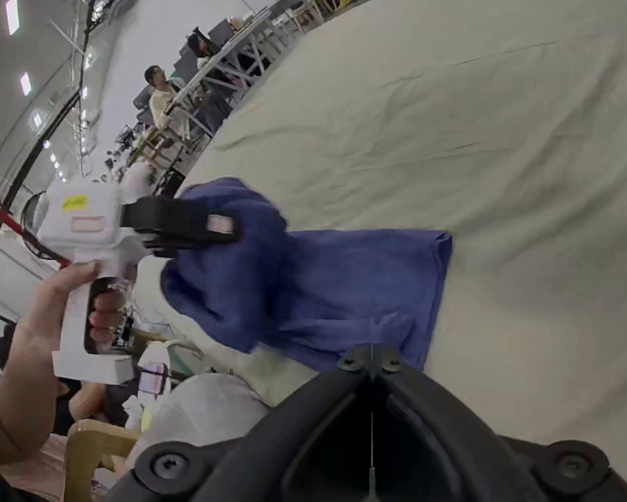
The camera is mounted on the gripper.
The spot at pixel (541, 277) is at a depth of 18.8 cm.
The depth at the spot at pixel (294, 344) is 33.0 cm.
Relative to the spot at pixel (538, 102), the spot at pixel (403, 15) is further back by 39.8 cm.
Relative to the camera, the spot at pixel (289, 262) sits at a depth of 35.6 cm.
From the look of it, the spot at pixel (430, 160) is 32.7 cm from the camera.
The spot at pixel (227, 236) has a depth from the camera of 30.3 cm.
